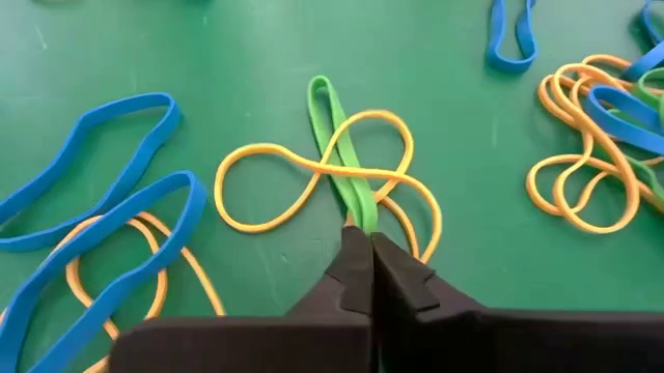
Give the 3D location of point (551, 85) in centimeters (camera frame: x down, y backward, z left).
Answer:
(-4.4, -14.4, -9.3)

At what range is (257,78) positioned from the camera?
0.490 ft

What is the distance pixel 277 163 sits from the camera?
0.421ft

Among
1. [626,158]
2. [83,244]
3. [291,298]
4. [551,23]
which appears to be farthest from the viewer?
[551,23]

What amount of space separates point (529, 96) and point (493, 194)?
5.7 centimetres

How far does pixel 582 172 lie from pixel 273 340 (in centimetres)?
14.3

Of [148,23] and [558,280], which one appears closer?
[558,280]

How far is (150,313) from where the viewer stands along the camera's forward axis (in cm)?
9.8

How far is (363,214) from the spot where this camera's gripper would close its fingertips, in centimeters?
1.1

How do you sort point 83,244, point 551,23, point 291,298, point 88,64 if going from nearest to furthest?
point 291,298
point 83,244
point 88,64
point 551,23

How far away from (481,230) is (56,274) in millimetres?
140

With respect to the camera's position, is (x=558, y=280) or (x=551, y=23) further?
(x=551, y=23)

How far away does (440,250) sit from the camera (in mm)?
115

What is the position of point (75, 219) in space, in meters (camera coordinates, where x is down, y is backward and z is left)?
(0.010, -0.110, 0.086)

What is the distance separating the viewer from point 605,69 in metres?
0.159

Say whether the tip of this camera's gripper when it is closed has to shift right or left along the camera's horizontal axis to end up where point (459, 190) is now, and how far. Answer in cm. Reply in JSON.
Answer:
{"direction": "right", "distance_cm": 3.5}

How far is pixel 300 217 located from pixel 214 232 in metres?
0.029

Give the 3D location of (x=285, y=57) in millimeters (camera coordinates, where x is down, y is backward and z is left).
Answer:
(-61, -156, 24)

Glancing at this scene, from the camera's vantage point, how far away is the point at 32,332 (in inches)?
3.81

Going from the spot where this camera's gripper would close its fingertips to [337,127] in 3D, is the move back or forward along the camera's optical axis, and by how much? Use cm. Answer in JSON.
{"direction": "forward", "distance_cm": 2.3}

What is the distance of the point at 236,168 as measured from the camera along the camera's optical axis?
0.127m

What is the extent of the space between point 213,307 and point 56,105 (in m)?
0.111

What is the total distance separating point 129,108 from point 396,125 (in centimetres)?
10.8

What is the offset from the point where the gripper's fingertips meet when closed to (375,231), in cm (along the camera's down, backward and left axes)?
(-0.4, -0.4, -0.2)

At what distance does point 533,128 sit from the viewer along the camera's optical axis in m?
0.142

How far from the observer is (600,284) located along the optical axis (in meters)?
0.112

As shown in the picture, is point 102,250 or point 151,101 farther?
point 151,101
